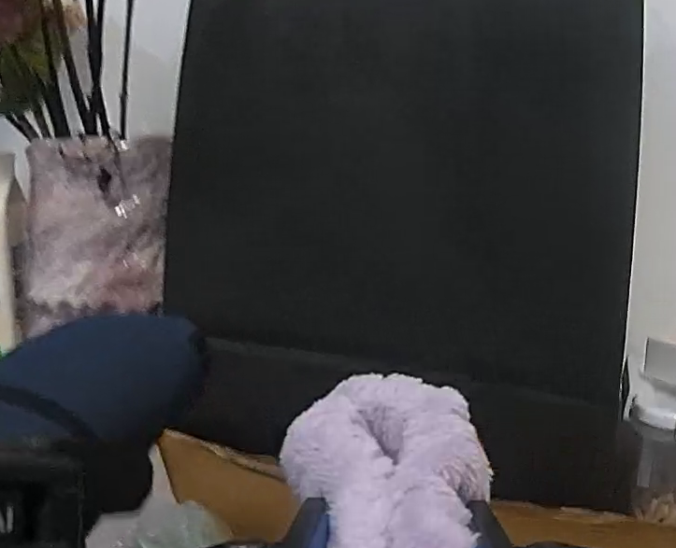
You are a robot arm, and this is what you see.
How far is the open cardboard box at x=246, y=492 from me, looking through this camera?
14.1 in
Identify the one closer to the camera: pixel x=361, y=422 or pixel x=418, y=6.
pixel x=361, y=422
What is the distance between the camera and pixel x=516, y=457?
12.0 in
